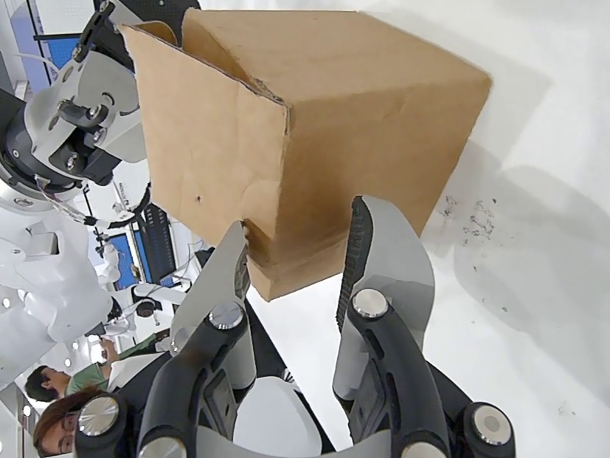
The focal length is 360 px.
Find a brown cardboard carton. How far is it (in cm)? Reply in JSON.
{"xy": [274, 117], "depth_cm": 8.4}
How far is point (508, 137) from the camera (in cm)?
11.6
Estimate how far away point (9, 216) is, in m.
0.246
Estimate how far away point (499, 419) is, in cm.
6.7
